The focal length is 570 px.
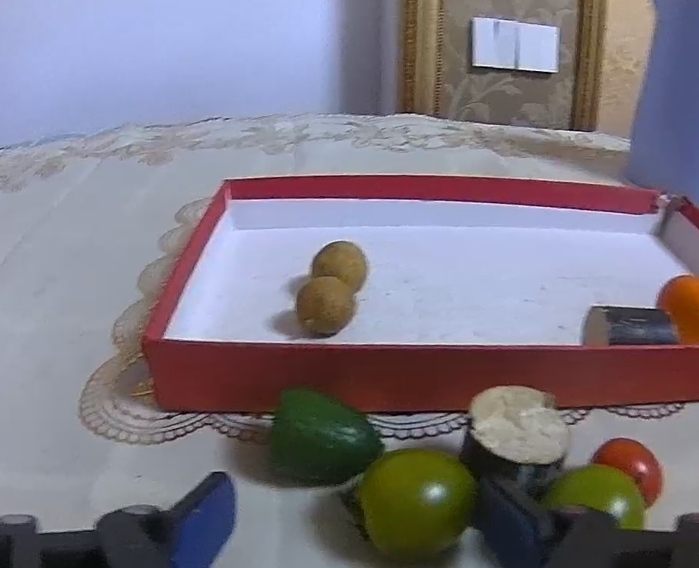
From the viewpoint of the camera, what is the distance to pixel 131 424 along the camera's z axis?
0.664ft

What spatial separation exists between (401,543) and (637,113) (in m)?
0.517

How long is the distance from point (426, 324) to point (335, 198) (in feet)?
0.419

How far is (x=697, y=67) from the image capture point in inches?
16.51

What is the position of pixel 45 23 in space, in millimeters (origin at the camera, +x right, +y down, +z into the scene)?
(-514, -458, 799)

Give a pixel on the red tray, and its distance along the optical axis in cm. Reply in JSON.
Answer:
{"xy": [480, 372], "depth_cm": 19.8}

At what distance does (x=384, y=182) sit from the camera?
358mm

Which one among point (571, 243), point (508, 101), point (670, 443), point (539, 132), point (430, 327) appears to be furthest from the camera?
point (508, 101)

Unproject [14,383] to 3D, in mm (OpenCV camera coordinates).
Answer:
(-152, 41, 223)

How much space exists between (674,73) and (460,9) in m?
0.518

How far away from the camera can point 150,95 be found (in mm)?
902

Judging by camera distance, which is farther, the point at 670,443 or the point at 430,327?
the point at 430,327

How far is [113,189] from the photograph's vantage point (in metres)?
0.460

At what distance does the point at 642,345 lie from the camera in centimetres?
19.5

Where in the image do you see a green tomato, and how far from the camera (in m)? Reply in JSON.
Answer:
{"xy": [415, 501], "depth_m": 0.141}

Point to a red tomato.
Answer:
[630,467]

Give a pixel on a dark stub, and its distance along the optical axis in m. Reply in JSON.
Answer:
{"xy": [516, 442], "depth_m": 0.158}

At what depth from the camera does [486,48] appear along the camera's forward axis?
2.969 ft

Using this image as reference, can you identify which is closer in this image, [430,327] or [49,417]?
[49,417]

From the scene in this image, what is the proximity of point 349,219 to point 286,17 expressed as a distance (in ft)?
2.275

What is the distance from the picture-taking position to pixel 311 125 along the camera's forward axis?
64.9 cm
